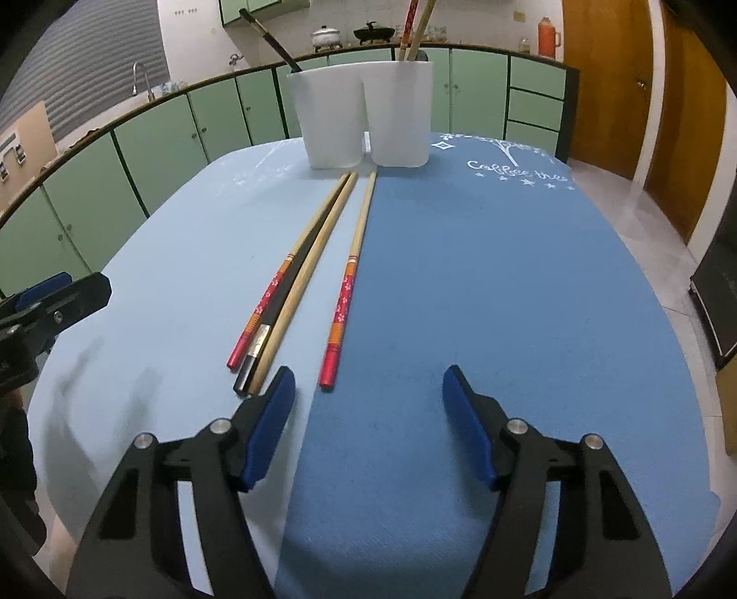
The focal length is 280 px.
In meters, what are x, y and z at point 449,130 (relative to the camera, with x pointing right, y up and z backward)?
(0.535, 1.148, -1.598)

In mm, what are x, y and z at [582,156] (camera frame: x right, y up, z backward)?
(1832, 1244, -1671)

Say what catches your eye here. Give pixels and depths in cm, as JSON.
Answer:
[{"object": "darker blue mat", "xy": [506, 300], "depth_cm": 15.2}, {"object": "white two-compartment holder", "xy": [363, 115], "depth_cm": 25.5}]

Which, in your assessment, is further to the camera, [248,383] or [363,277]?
[363,277]

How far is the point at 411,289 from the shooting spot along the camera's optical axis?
16.3cm

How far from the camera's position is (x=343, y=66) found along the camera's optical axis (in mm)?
203

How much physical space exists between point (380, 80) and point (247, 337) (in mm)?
256

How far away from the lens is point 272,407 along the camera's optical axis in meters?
0.091

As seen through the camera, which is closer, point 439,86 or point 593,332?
point 593,332

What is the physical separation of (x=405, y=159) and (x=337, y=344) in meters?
0.234

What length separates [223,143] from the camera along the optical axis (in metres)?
1.391

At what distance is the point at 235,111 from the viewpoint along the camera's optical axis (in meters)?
1.380

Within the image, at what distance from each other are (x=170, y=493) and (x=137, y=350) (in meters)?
0.144

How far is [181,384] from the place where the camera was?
13.0 centimetres

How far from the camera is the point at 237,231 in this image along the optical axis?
0.746 feet

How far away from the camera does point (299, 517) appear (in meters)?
0.086

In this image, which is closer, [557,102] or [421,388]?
[421,388]

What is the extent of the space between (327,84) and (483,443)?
308mm
